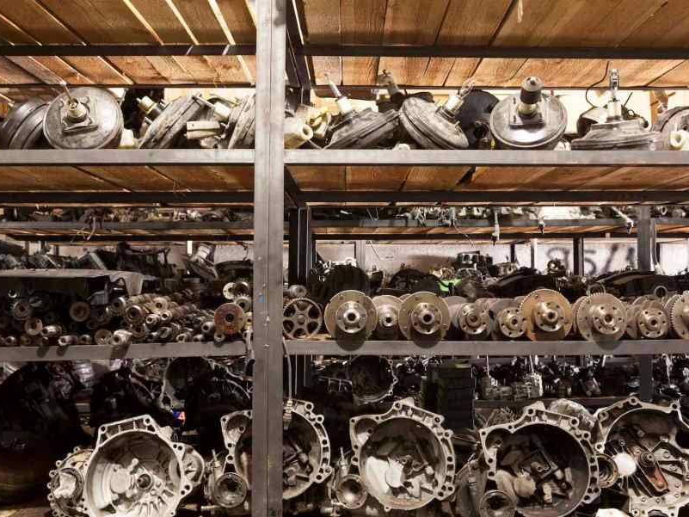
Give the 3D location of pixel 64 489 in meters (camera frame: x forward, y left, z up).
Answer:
(2.46, 1.24, -1.02)

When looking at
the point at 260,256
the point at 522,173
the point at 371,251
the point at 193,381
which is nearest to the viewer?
the point at 260,256

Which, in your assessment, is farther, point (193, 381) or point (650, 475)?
point (193, 381)

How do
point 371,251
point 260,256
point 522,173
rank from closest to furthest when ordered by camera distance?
point 260,256 < point 522,173 < point 371,251

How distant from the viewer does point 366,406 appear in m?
2.98

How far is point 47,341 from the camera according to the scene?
2444 millimetres

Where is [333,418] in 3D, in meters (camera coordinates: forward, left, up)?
(2.90, 0.06, -0.85)

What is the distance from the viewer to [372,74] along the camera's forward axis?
3.36 m

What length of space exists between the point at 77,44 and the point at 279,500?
2.60 metres

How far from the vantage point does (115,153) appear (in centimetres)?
236

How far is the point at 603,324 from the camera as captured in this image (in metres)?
2.45

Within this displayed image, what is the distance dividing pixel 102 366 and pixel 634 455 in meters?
5.01

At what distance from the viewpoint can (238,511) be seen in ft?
7.99

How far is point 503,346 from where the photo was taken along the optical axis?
96.5 inches

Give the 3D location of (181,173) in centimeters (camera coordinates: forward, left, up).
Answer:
(271, 80, 42)

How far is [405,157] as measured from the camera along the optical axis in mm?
2343

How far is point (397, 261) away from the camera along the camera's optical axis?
8174mm

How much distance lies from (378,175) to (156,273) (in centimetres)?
244

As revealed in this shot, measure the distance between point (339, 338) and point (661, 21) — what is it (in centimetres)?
220

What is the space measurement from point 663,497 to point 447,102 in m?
2.12

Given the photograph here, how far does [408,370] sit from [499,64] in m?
3.09

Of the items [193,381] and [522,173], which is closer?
[522,173]

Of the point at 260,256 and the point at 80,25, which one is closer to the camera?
the point at 260,256
